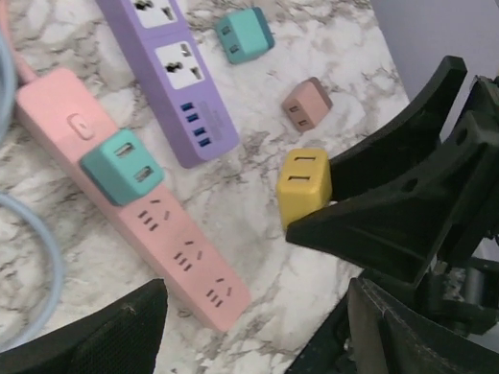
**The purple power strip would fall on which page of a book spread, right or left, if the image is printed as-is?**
left

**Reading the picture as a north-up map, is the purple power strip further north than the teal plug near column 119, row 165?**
yes

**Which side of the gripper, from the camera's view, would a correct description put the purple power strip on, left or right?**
left

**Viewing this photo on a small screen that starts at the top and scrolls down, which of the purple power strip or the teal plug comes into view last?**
the teal plug

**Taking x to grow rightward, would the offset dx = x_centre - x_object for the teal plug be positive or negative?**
positive

